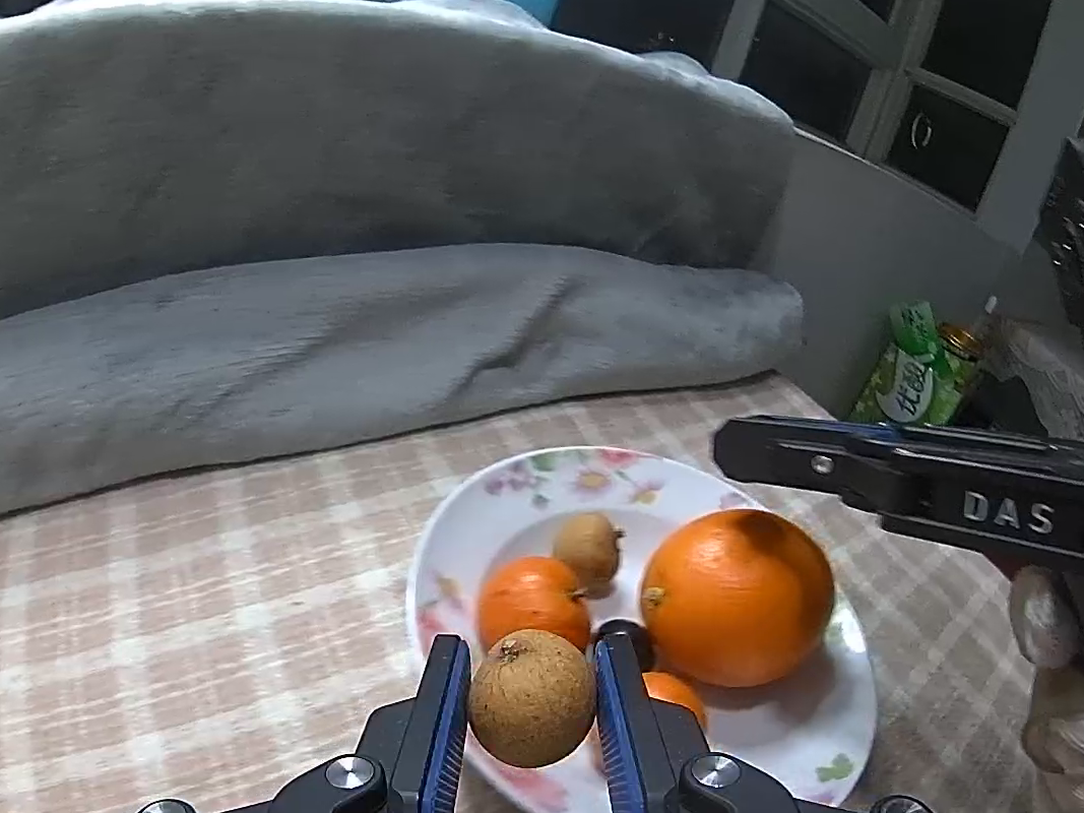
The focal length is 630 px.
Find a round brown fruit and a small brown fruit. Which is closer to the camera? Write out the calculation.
Round brown fruit: at (532, 699), depth: about 10.7 cm
Small brown fruit: at (588, 547), depth: about 23.4 cm
Compare the depths: 10.7 < 23.4
Answer: round brown fruit
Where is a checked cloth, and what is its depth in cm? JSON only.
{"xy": [190, 611], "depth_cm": 20.2}
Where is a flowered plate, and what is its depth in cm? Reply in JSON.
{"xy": [444, 529], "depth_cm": 21.8}
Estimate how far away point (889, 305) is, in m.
0.632
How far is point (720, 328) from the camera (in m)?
0.393
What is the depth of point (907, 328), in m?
0.634
